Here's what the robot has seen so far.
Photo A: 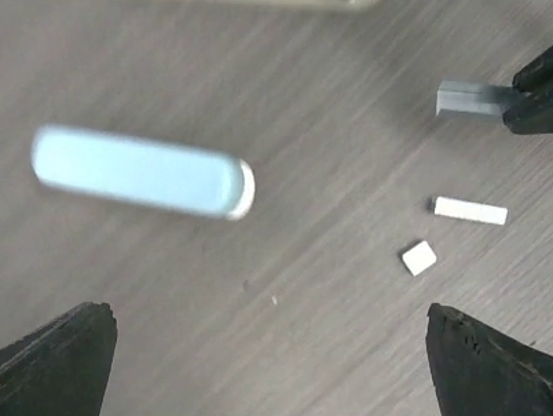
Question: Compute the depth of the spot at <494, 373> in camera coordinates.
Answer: Looks like 10.2cm.

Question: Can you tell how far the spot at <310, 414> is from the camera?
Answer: 28.7cm or so.

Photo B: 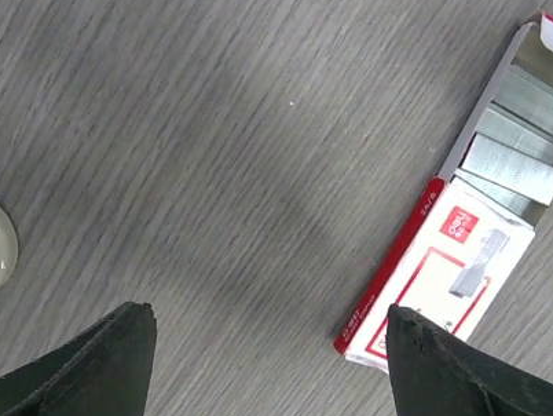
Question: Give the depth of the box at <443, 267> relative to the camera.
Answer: Depth: 17.7cm.

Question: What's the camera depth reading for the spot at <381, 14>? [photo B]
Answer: The camera is 16.7cm from the spot at <381, 14>.

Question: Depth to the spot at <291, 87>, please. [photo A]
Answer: I'd say 29.0cm.

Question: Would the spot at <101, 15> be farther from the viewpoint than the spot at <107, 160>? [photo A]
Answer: Yes.

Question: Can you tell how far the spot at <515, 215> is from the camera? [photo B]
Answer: I'd say 17.8cm.

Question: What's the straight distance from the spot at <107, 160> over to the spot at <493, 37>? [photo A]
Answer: About 20.3cm.

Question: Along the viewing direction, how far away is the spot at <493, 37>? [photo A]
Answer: About 28.4cm.

